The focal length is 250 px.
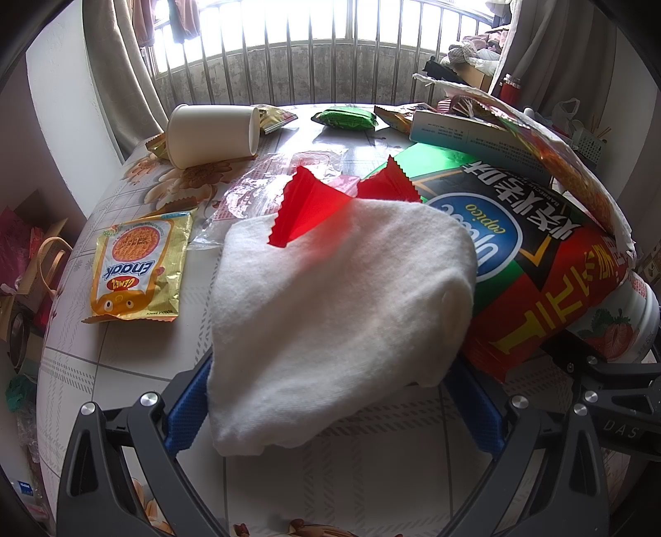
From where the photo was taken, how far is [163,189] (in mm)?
219

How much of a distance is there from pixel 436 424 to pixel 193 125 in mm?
296

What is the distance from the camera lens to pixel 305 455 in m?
0.09

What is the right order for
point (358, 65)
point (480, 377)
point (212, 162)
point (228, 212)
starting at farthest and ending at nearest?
point (358, 65), point (212, 162), point (228, 212), point (480, 377)

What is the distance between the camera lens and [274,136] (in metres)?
0.27

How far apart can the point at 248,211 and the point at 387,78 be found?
1992mm

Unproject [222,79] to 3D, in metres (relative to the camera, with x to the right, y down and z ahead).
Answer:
(-0.812, -1.475, 1.343)

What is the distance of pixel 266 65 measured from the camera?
4.307ft

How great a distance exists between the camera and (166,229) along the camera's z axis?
167 mm

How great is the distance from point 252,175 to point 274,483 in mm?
232

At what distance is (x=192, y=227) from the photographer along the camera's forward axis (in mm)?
178

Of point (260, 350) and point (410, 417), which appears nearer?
point (260, 350)

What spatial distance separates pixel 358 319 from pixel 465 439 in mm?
85

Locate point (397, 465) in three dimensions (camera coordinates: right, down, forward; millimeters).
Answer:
(29, 83, 87)

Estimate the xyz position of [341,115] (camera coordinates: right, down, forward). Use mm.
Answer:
(12, -187, 251)

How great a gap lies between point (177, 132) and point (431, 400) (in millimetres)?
295

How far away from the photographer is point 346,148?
243 millimetres

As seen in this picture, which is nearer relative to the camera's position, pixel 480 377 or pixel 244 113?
pixel 480 377

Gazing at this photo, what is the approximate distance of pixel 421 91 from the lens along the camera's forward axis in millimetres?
1529

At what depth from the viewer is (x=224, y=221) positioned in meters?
0.18

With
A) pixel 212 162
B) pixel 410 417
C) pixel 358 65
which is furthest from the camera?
pixel 358 65

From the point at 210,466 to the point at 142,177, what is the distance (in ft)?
1.11

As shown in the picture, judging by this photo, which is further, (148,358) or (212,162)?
(212,162)
